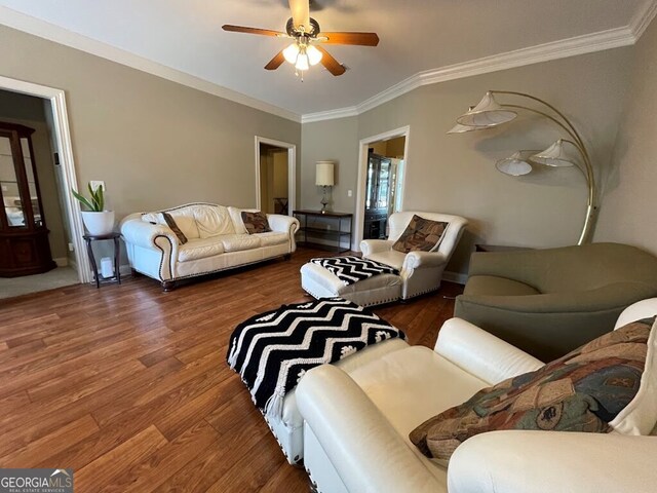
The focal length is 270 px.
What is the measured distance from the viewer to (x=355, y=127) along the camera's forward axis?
4684mm

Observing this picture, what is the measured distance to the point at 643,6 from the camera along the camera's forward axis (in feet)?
6.60

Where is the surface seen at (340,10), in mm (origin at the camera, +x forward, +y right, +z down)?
(2195, 96, -1923)

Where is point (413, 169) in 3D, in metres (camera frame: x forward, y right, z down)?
(3.65, 1.15, -1.04)

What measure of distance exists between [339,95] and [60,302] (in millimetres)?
4172

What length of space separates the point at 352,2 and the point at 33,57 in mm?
2995

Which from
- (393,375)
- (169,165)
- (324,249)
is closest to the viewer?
(393,375)

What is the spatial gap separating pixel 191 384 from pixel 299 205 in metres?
4.41

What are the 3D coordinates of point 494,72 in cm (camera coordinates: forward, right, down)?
(293, 180, -189)

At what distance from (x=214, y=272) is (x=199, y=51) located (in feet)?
8.12

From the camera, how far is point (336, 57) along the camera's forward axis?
9.53 feet

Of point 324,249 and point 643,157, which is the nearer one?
point 643,157

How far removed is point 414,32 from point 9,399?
12.6ft

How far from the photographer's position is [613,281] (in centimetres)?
143

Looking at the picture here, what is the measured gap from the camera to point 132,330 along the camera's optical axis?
2109 mm

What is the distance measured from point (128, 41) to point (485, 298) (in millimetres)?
4022

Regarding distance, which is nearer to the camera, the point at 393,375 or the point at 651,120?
the point at 393,375

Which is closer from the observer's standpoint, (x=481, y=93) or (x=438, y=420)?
(x=438, y=420)

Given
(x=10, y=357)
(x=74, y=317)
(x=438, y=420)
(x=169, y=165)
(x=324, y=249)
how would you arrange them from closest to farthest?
(x=438, y=420) < (x=10, y=357) < (x=74, y=317) < (x=169, y=165) < (x=324, y=249)

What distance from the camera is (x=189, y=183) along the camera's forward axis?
3832 millimetres

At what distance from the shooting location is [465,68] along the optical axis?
9.95 feet

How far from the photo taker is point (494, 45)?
2.63m

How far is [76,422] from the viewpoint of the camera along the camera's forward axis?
130cm
